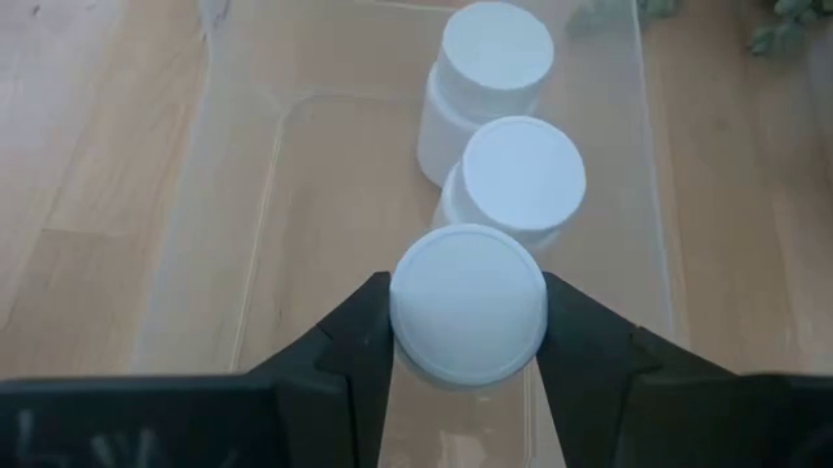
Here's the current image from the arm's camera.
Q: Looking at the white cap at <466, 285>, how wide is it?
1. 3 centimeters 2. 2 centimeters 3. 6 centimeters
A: 1
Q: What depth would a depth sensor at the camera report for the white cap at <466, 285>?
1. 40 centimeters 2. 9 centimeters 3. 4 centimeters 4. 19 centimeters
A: 2
